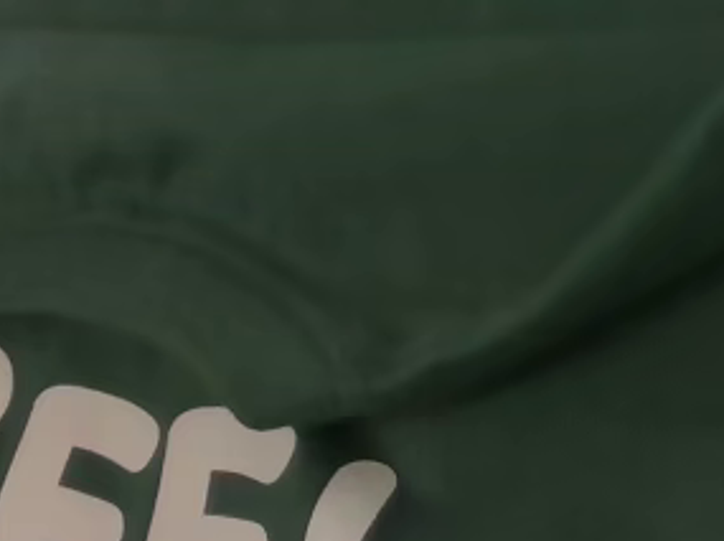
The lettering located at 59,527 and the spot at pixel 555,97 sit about 5.7 inches from each other.
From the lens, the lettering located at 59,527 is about 13.8 inches away.
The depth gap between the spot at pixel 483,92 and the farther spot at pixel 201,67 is 2.0 inches.
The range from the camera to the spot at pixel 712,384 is 10.7 inches.
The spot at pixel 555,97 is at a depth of 12.3 inches.
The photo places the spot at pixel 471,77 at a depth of 12.9 inches.
